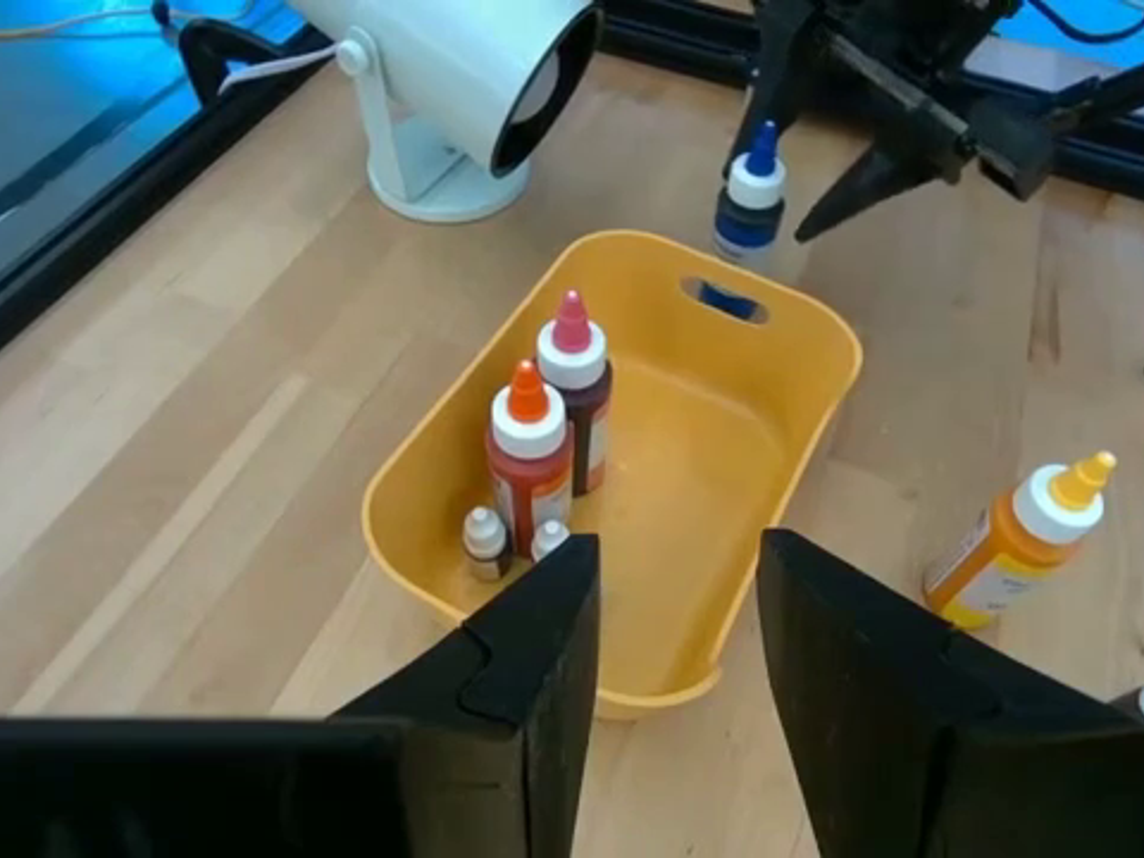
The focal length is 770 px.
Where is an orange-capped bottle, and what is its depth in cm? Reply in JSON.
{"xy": [1040, 515], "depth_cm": 28.4}
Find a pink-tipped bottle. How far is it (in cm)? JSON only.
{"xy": [573, 344], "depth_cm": 29.8}
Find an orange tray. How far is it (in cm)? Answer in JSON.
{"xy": [732, 384], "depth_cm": 40.7}
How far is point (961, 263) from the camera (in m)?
0.493
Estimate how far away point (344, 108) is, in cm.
54.6
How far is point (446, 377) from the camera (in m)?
0.416
